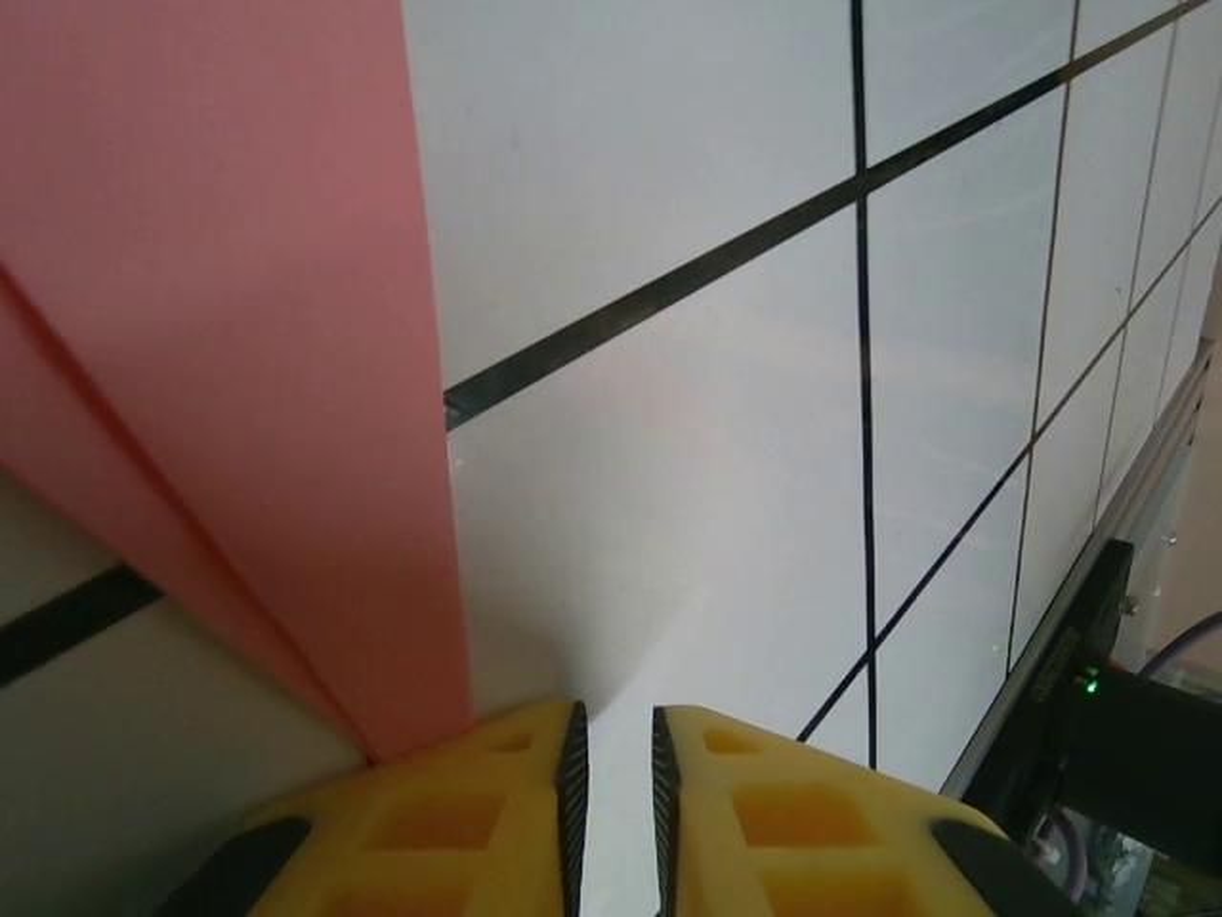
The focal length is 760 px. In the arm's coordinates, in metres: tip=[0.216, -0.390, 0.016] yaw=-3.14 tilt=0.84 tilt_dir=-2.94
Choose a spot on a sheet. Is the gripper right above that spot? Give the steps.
Sheet: pixel (230, 287)
Spot straight below the gripper: (579, 714)
Error right in the picture ~ -0.035 m
Error up in the picture ~ 0.056 m
Picture right, in the arm's axes = (cos(yaw), sin(yaw)) = (cos(-3.14), sin(-3.14)) = (-1.000, -0.002)
Picture up, in the arm's axes = (-sin(yaw), cos(yaw)) = (0.002, -1.000)
Move = error right * picture right + error up * picture up = -0.035 * (-1.000, -0.002) + 0.056 * (0.002, -1.000) = (0.035, -0.056) m
Goal = tip + move = (0.216, -0.390) + (0.035, -0.056) = (0.251, -0.446) m
Distance to move = sqrt(0.035**2 + (-0.056)**2) = 0.066 m
Lined up (within 0.02 m)? 0.066 >= 0.02, so no
